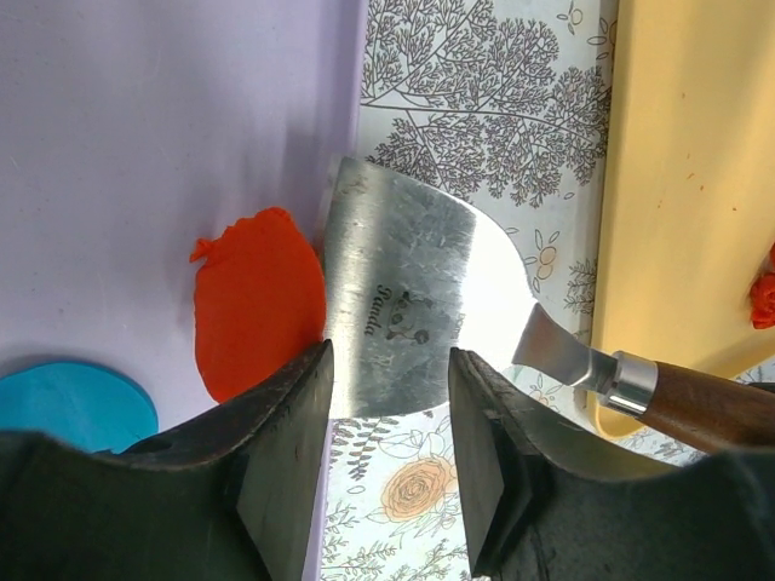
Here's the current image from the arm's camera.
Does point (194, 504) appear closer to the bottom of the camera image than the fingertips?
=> Yes
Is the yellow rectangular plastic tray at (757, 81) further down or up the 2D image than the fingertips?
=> Up
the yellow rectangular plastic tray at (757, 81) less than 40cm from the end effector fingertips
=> Yes
